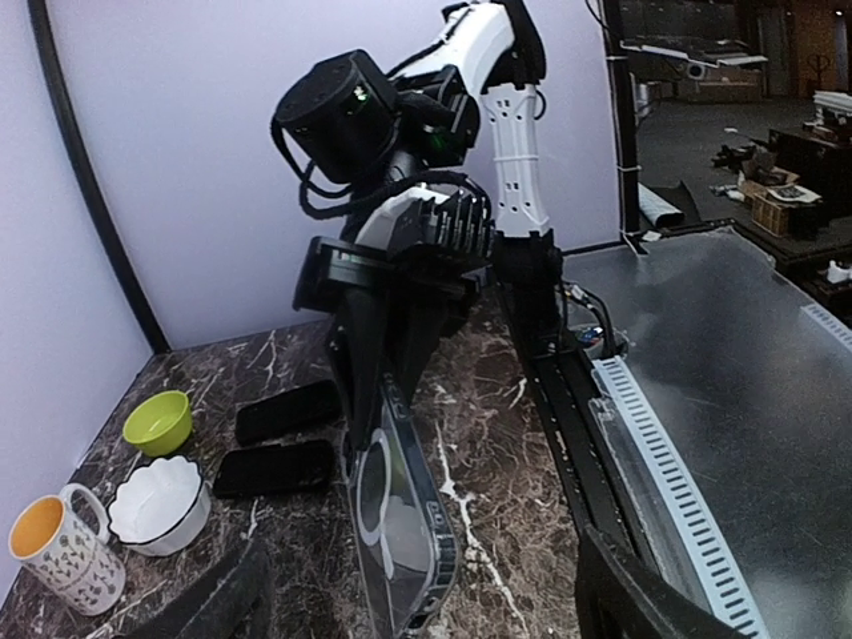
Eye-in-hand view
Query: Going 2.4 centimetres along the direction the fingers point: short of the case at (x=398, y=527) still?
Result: Yes.
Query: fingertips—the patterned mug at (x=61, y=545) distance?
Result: 43.8 centimetres.
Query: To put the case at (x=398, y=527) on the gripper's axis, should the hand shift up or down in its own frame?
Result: Down.
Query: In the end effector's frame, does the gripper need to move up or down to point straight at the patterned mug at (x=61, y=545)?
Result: Down.
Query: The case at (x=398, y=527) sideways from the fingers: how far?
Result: 0.9 centimetres to the left.
